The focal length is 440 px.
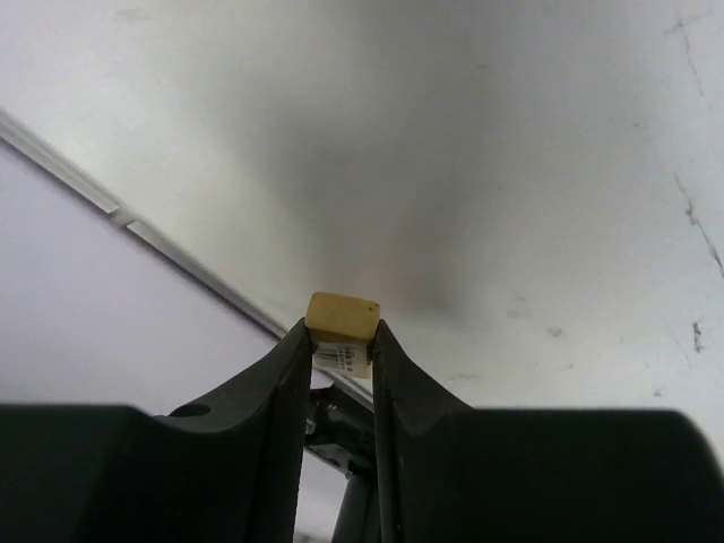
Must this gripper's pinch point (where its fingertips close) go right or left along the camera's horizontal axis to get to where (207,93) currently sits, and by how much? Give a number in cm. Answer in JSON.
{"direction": "left", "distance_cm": 3.4}

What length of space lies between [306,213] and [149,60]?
0.188ft

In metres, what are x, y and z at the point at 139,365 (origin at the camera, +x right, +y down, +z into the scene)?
(-0.150, 0.059, 0.297)

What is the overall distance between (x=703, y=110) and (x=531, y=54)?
0.04 metres

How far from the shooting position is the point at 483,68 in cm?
9.0

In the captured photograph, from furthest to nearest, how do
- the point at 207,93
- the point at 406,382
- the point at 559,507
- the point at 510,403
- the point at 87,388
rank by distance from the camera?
1. the point at 87,388
2. the point at 510,403
3. the point at 207,93
4. the point at 406,382
5. the point at 559,507

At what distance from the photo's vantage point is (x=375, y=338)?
133 mm

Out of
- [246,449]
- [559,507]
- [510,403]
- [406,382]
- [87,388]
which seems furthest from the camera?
[87,388]

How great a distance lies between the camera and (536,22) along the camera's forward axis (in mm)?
81

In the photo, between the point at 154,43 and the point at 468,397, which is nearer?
the point at 154,43

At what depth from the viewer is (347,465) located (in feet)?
1.01

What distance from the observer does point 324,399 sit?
0.810 ft

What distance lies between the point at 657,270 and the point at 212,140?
128 mm

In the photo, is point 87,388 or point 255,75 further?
point 87,388

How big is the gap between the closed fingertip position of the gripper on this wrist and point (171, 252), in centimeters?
8.0

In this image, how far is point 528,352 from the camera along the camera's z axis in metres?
0.16

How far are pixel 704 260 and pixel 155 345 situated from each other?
0.26 metres

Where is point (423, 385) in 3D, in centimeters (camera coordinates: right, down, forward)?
(1.2, 2.2, 9.0)

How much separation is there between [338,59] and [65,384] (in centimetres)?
41.7

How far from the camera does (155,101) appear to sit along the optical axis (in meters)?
0.12

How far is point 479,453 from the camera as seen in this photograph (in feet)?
0.11

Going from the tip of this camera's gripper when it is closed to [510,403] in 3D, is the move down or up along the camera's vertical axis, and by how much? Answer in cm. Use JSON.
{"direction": "down", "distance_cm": 4.0}

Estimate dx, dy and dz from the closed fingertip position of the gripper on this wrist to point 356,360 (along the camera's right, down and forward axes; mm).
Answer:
(4, 11, 0)

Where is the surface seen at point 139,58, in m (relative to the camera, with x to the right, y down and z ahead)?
(-0.056, -0.056, 0.111)

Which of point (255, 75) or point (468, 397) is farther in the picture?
point (468, 397)

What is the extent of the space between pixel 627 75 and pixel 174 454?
98 millimetres

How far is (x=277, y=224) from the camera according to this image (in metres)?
0.15
